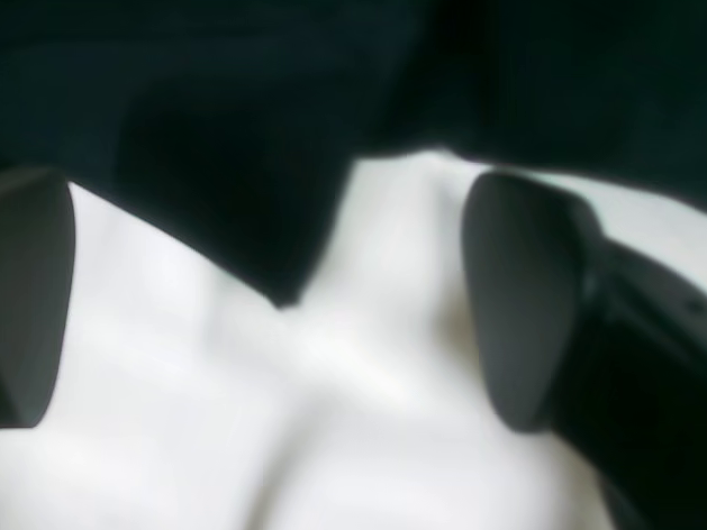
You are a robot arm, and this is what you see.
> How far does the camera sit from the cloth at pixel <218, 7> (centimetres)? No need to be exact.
18 centimetres
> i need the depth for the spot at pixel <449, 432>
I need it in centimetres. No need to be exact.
17 centimetres
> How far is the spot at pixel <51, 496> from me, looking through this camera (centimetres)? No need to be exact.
21 centimetres
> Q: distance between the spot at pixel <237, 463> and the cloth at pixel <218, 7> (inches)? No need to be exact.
6 inches
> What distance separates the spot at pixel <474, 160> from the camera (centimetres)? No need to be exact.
17 centimetres
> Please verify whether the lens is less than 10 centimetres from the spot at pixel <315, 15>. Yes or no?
no
